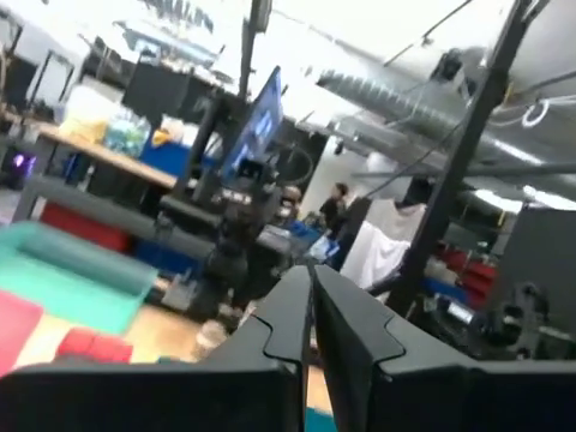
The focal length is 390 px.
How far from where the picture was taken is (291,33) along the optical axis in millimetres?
4189

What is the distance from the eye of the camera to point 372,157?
529.0 cm

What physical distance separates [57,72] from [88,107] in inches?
124.58

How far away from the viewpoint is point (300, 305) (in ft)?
0.259

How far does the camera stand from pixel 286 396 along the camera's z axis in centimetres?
3.7

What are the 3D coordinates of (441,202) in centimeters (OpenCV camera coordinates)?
(31.8, -2.8, 82.4)

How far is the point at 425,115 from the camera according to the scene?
13.886ft

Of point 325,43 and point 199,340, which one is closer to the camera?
point 199,340

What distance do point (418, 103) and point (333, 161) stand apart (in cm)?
142.7

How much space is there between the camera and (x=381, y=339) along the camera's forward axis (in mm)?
66

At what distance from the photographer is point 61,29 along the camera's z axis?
4.820 meters

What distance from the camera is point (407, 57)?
13.083 feet

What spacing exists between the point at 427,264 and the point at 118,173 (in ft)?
7.636

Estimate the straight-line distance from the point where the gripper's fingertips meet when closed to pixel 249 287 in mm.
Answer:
1220

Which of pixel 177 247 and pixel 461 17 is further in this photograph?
pixel 461 17

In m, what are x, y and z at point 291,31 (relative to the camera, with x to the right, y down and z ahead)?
(0.029, -1.976, 4.184)

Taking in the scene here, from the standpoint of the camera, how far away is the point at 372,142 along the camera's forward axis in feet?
16.517

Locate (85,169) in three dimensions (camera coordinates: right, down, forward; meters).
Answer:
(-1.329, -0.303, 2.489)

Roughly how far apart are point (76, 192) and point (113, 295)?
74.10 inches

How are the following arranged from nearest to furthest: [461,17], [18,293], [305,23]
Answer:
[18,293] → [461,17] → [305,23]

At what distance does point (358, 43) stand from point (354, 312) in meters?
4.430

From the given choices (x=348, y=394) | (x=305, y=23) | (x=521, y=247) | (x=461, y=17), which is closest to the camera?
(x=348, y=394)

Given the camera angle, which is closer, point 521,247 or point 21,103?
point 521,247

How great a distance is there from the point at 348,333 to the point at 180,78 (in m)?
3.213

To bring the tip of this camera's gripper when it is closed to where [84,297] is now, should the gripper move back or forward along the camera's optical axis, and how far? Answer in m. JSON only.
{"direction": "forward", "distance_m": 0.443}

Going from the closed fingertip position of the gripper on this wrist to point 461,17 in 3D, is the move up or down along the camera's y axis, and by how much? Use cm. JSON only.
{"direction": "up", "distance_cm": 166.8}

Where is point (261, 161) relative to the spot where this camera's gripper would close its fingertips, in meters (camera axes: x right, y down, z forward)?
(-0.052, -0.114, 0.560)
